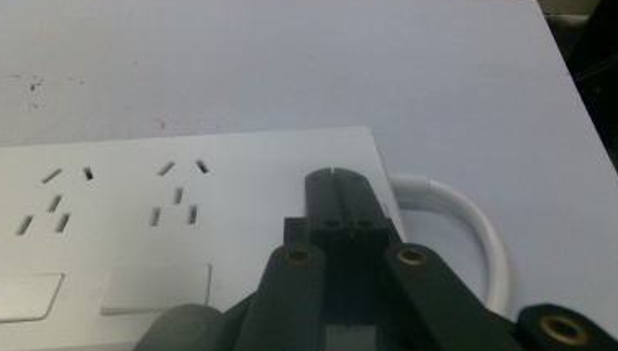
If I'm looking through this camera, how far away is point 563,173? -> Maybe 6.8 in.
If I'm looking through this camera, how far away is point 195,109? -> Maybe 8.2 in.
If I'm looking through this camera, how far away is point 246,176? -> Maybe 5.3 in.
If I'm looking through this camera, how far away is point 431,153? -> Maybe 7.2 in.
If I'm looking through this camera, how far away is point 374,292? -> Maybe 3.0 in.
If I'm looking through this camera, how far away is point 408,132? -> Maybe 7.6 in.
